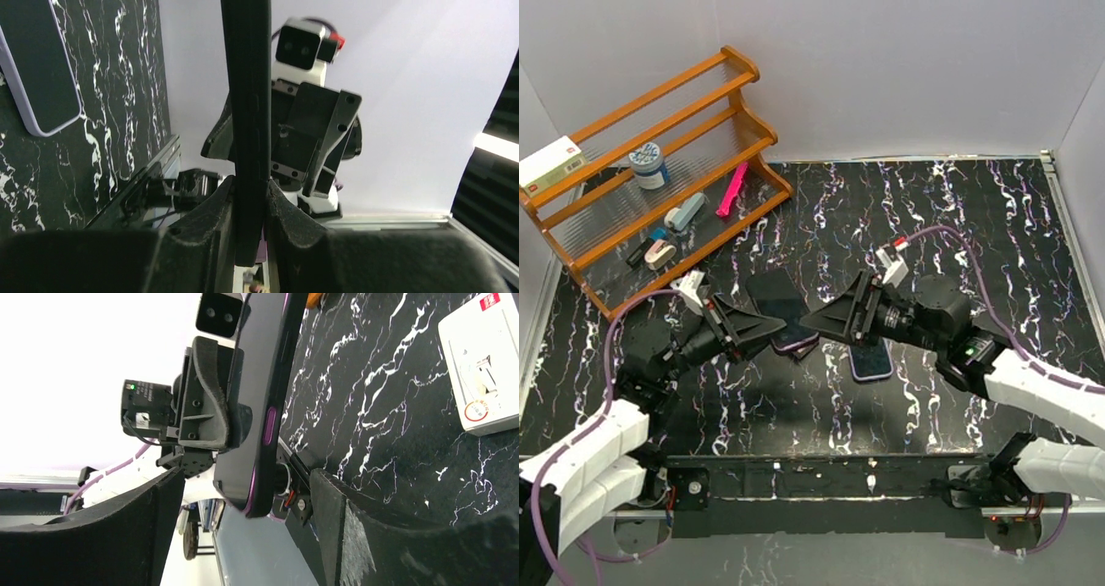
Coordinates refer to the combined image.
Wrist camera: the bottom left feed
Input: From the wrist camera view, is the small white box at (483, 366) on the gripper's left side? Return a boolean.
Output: false
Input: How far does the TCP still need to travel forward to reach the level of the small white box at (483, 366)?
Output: The small white box at (483, 366): 9.7 centimetres.
